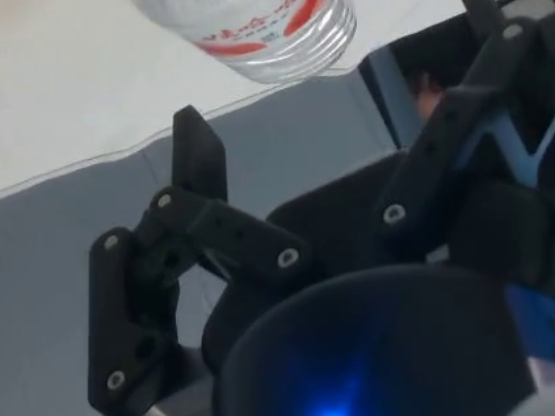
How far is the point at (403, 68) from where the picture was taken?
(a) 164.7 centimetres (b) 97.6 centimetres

(a) 164.7 centimetres

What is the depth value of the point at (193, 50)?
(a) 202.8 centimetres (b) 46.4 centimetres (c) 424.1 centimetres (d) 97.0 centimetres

(b) 46.4 centimetres

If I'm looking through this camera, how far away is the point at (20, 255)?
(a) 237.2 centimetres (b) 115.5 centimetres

(b) 115.5 centimetres

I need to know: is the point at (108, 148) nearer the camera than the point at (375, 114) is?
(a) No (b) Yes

(b) Yes

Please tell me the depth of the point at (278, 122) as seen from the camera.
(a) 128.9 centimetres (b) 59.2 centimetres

(a) 128.9 centimetres

